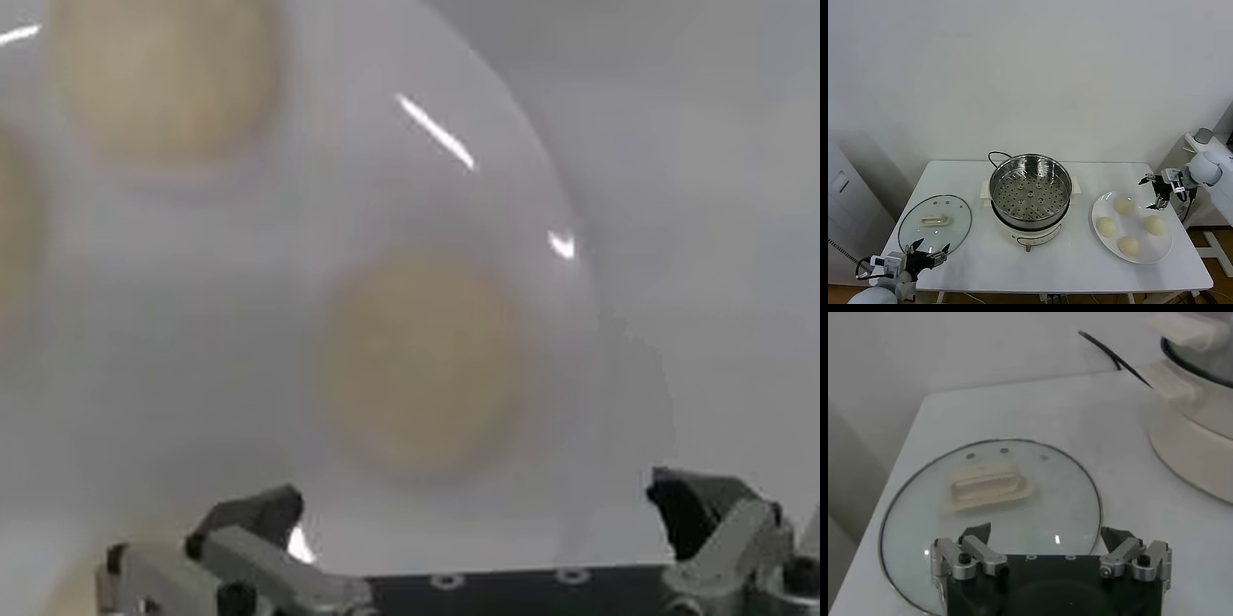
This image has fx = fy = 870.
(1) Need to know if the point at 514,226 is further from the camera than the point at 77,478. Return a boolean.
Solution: true
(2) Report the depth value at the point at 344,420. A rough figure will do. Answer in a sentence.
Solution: Along the camera's viewing axis, the point at 344,420 is 35 cm out.
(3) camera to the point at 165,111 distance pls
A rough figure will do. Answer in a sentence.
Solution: From the look of it, the point at 165,111 is 33 cm from the camera.
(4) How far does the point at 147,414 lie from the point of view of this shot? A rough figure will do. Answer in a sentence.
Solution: The point at 147,414 lies at roughly 32 cm from the camera.
